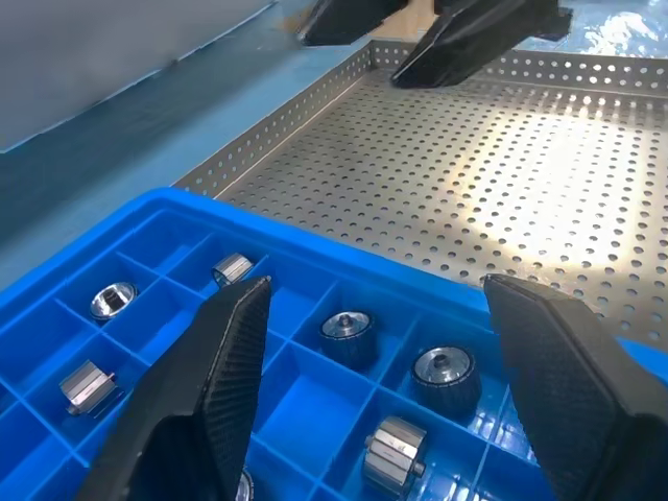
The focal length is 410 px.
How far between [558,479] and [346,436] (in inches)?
5.20

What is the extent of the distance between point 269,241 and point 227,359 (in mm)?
211

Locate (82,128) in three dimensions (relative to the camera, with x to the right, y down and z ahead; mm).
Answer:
(-348, -176, 564)

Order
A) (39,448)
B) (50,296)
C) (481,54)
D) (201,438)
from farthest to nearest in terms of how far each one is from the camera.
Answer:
(50,296) > (39,448) > (481,54) > (201,438)

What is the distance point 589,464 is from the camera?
6.3cm

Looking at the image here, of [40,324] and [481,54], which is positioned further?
[40,324]

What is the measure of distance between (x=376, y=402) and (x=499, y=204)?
0.721 feet

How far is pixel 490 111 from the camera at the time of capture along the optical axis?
460 millimetres

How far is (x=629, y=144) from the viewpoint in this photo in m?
0.38

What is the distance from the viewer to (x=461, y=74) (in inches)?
6.24

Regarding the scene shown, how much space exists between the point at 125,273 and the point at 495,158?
1.124 ft

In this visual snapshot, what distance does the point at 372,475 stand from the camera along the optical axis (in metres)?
0.18

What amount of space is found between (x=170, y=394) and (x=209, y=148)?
45.7cm

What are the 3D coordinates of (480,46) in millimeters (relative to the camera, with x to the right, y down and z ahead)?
(56, -79, 152)

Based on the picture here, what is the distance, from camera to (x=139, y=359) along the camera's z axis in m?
0.23

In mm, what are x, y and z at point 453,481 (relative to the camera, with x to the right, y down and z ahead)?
(58, 109, 193)

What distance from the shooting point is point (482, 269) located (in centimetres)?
29.3

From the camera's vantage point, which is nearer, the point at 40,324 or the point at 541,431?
the point at 541,431

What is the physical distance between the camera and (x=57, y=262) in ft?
0.91

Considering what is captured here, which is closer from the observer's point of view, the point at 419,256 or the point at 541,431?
the point at 541,431

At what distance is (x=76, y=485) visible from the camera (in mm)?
197

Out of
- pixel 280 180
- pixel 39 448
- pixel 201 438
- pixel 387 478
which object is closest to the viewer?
pixel 201 438

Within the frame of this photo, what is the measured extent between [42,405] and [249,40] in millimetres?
717
